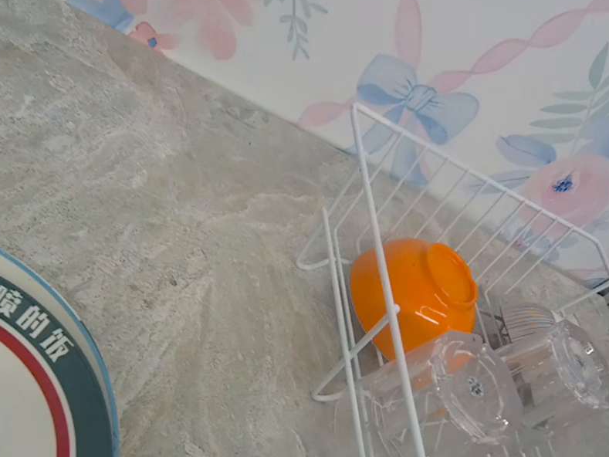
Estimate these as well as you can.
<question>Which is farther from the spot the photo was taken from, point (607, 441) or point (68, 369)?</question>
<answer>point (607, 441)</answer>
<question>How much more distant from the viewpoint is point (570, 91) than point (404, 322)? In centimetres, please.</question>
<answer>~21.8 centimetres</answer>
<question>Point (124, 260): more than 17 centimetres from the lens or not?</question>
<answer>yes</answer>
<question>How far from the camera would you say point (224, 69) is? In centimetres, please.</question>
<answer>~54.0 centimetres</answer>
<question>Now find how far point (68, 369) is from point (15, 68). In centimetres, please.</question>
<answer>~23.3 centimetres</answer>
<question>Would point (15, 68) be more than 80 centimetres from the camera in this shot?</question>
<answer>no</answer>
